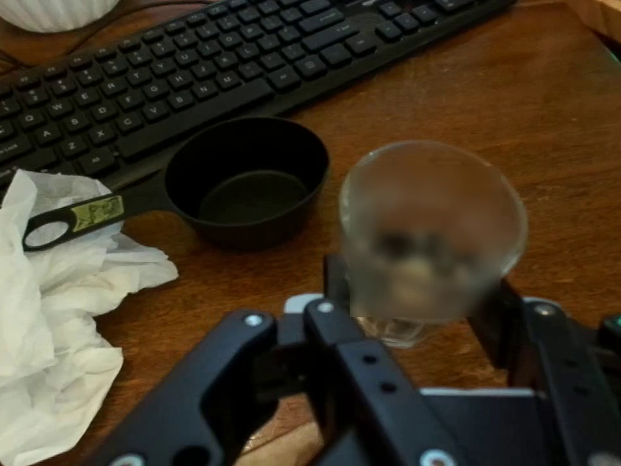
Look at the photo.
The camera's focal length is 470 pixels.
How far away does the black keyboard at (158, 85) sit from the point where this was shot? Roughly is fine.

34 centimetres

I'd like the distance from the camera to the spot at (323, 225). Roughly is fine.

29 centimetres

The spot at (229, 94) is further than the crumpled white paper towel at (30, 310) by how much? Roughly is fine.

12 centimetres

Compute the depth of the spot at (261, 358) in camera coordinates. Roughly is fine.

11 centimetres

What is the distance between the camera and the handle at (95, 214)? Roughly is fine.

25 centimetres

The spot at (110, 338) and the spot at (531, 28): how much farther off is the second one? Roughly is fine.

15 centimetres

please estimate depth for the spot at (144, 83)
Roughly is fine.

34 centimetres

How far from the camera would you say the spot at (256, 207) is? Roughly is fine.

29 centimetres

